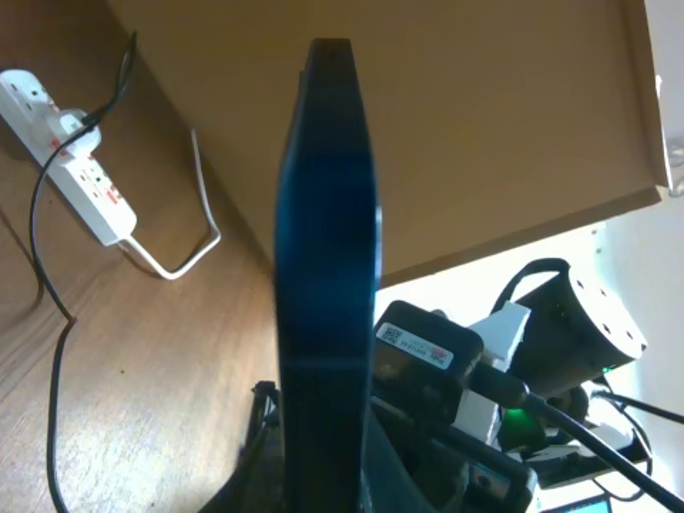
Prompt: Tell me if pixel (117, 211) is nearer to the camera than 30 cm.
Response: Nope

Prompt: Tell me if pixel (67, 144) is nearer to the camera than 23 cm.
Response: Nope

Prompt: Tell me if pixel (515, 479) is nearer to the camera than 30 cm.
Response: Yep

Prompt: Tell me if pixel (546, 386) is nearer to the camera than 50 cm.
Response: Yep

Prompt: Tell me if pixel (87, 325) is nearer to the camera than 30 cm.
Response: Nope

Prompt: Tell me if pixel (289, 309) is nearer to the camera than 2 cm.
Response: Nope

